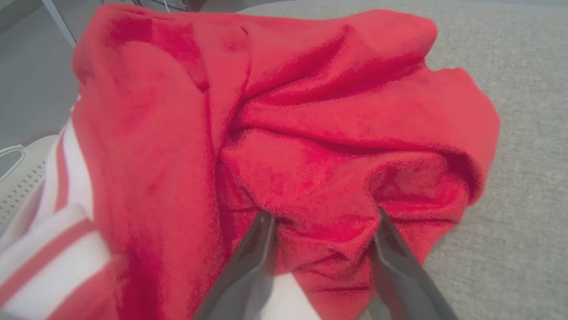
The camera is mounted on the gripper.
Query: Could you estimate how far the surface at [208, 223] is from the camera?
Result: Around 10 cm
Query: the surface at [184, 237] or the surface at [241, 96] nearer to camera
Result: The surface at [184, 237]
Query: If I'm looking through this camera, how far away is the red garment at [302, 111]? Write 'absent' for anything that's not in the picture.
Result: Around 11 cm
